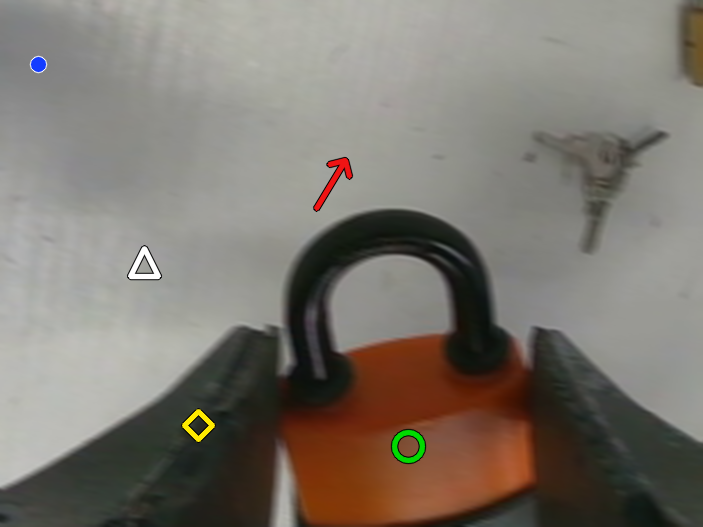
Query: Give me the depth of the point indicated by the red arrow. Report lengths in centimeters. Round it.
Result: ~24 cm
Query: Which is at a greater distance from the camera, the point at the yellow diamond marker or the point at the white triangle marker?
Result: the point at the white triangle marker
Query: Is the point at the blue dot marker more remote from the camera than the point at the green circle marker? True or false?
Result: true
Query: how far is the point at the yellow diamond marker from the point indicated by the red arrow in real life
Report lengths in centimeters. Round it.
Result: ~15 cm
